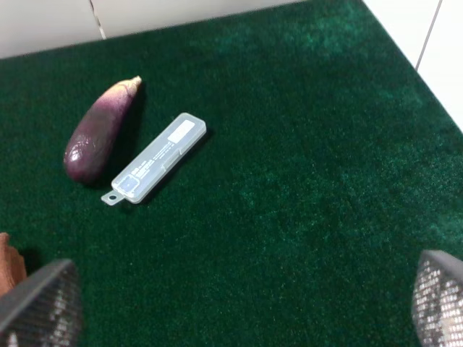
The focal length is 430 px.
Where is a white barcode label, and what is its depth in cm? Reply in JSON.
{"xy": [187, 126], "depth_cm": 50.1}
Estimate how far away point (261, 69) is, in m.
0.58
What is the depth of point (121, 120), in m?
0.52
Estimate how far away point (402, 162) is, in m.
0.47
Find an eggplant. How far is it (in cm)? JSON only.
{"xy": [90, 144], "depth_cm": 46.2}
